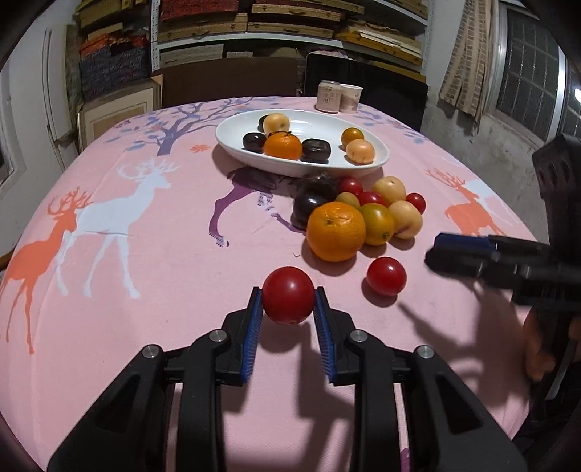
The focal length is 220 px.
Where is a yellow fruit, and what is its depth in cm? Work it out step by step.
Pixel: (336, 227)
Endpoints: (335, 201), (335, 261)
Size in the image = 261 - 201 = 60 px
Real size ≈ 4.5 cm
Depth = focal length · real size / size in the image = 220 · 4.5 / 60 = 16.5 cm
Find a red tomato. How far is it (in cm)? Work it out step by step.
Pixel: (287, 291)
Endpoints: (287, 266), (289, 324)
Size in the image = √((289 - 287)² + (324 - 266)²) = 58 px
Real size ≈ 3.0 cm
Depth = focal length · real size / size in the image = 220 · 3.0 / 58 = 11.4 cm
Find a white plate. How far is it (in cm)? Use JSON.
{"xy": [307, 125], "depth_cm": 38.4}
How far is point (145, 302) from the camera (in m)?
0.134
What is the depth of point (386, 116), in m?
0.564
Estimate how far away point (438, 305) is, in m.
0.152
